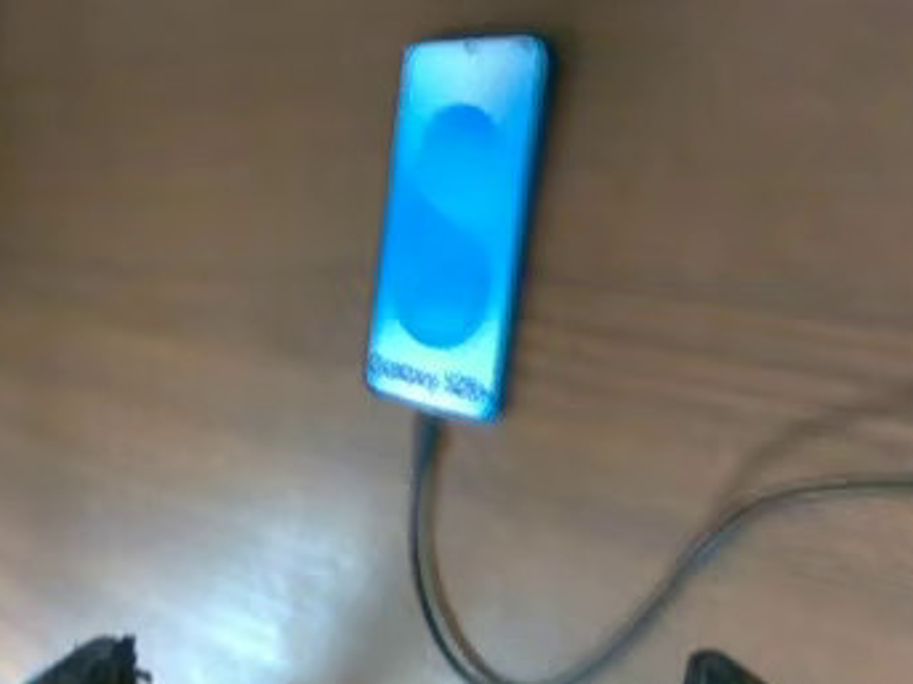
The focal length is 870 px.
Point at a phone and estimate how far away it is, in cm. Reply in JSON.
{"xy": [477, 78], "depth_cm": 36.2}
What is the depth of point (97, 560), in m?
0.570
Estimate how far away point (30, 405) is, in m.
0.625
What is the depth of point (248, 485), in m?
0.472
